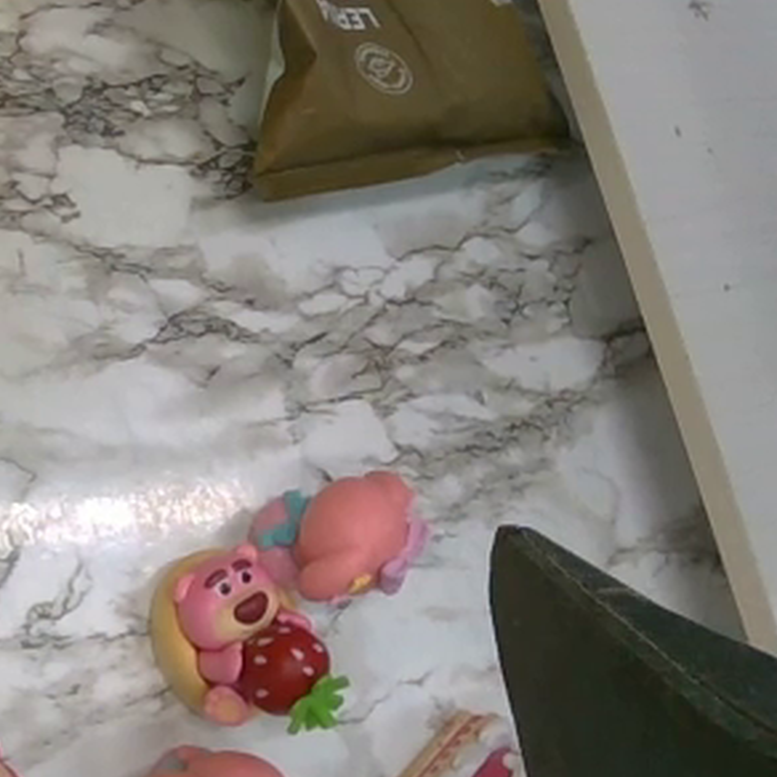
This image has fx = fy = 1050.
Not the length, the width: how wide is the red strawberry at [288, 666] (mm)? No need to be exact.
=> 37
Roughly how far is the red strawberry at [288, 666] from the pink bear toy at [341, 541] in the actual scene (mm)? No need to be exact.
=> 48
